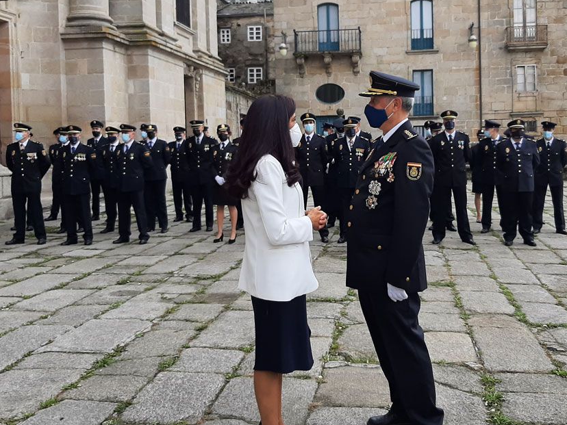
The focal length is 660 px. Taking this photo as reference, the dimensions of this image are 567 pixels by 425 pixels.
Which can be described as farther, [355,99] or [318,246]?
[355,99]

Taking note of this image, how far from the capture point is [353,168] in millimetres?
9861

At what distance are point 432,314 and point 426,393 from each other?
238 cm

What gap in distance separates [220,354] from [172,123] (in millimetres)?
13595

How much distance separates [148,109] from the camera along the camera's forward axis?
16.1m

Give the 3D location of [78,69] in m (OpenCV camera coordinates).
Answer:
(-4.55, -3.19, 15.01)

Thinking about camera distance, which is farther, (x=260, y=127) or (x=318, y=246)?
(x=318, y=246)

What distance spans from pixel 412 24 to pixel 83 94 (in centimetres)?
1859

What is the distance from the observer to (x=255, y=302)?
10.4ft

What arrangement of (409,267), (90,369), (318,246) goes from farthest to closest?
(318,246)
(90,369)
(409,267)

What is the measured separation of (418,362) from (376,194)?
843 mm

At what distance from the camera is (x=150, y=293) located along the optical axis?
6.42m

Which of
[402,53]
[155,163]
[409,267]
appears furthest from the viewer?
[402,53]

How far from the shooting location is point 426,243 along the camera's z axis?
31.2 feet

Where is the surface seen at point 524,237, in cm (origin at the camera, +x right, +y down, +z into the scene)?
(340, 35, 914)

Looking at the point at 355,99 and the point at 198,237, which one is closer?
the point at 198,237

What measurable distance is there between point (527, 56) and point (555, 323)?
26.1 meters

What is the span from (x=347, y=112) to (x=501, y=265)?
23.3 m

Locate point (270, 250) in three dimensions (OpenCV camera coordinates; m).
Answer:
(-0.06, 0.18, 3.10)

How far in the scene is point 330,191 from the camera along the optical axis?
10.7 meters

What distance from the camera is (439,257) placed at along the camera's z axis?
830 cm

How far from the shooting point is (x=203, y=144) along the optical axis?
11.3 metres

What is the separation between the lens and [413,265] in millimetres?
3092
